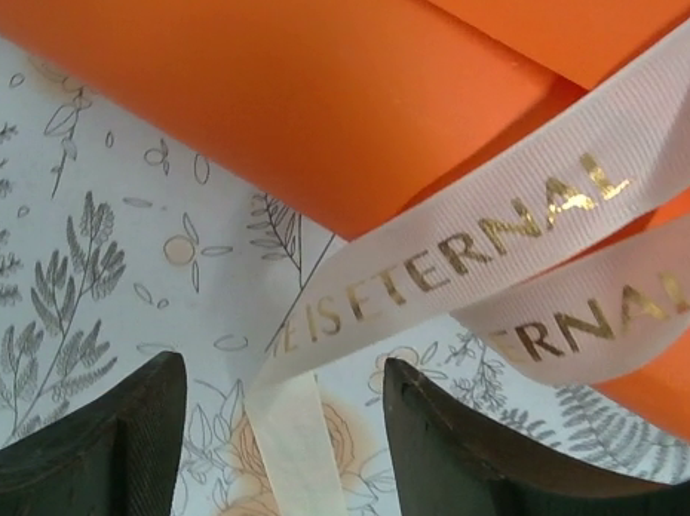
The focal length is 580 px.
- If grasping right here misses the printed ribbon at (641, 138), was the gripper too far to the left or right in the camera view?
- left
- Would a small leftward shift of the gripper, as seen by the wrist camera, take it away from or toward the printed ribbon at (641, 138)?
- away from
